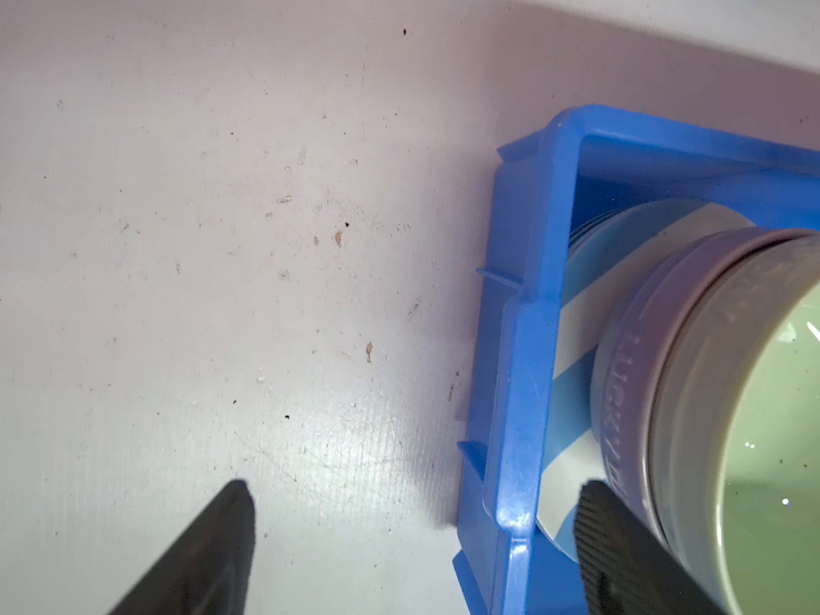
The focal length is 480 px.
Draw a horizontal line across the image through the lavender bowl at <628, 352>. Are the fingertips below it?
yes
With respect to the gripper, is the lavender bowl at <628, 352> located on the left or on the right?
right
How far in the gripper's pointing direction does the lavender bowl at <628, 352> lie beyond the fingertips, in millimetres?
95 mm
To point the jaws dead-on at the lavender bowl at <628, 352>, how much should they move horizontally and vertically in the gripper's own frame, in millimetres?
right 89 mm, down 40 mm
